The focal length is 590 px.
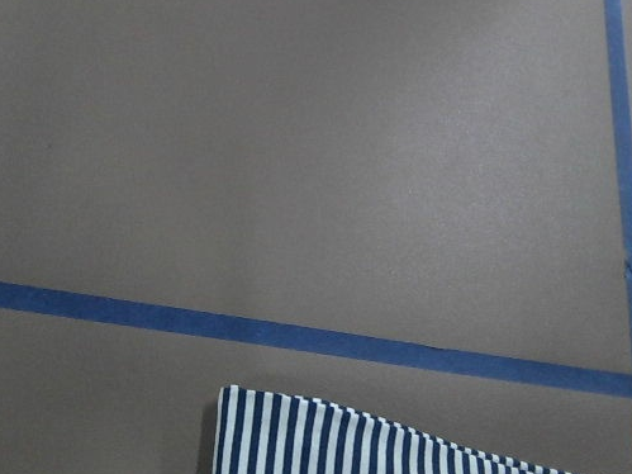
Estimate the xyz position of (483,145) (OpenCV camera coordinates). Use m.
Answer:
(0.083, -0.046, 0.297)

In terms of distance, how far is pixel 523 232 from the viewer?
0.28 metres

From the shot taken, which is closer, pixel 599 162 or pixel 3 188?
pixel 3 188

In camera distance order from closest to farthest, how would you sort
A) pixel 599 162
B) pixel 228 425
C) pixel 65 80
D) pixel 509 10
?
pixel 228 425 → pixel 65 80 → pixel 599 162 → pixel 509 10

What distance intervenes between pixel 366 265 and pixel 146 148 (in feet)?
0.38

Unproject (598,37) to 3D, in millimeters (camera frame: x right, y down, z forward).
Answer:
(156, -110, 332)

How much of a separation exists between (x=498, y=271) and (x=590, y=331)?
0.156 feet

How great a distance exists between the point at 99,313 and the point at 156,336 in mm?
25

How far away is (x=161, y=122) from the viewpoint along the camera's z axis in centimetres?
27.8

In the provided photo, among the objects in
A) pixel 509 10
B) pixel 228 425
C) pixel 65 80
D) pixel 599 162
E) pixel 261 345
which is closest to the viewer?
pixel 228 425

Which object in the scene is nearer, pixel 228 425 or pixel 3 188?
pixel 228 425

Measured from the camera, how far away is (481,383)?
0.25 m

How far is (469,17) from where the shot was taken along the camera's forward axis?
1.070 ft

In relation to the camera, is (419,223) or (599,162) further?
(599,162)

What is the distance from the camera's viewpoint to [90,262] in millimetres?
249

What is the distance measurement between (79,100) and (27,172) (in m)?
0.04

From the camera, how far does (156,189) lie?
26.7cm

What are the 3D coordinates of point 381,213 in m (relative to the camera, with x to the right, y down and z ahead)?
(0.031, -0.011, 0.276)

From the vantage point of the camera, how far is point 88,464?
0.708 ft

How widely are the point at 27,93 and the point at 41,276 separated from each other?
0.293ft

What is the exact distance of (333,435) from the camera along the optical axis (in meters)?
0.23

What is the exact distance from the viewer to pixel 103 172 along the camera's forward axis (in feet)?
0.87

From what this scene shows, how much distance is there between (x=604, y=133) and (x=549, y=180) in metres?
0.04
